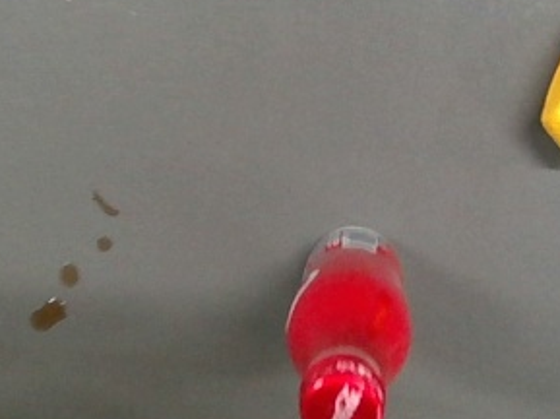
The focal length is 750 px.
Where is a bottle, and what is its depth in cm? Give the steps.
Location: (349, 322)
Endpoints: (287, 338), (409, 338)
Span in the image = 409 − 287 = 122 px
Physical span ≈ 5.0 cm
Distance = focal length × physical span / span in the image = 750 × 5.0 / 122 = 30.7 cm
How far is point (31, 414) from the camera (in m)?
0.437
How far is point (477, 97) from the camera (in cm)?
40.6
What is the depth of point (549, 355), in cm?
42.2
